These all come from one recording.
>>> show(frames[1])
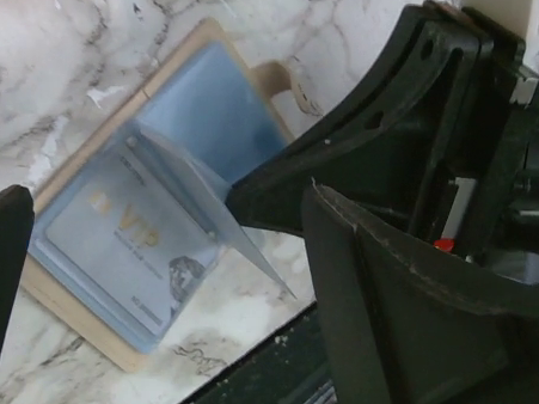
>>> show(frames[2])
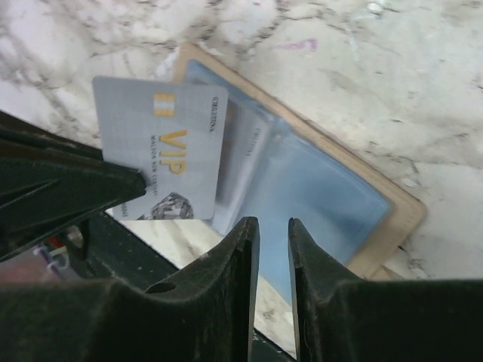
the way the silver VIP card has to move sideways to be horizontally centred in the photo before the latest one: right.
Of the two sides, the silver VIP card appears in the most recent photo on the left.
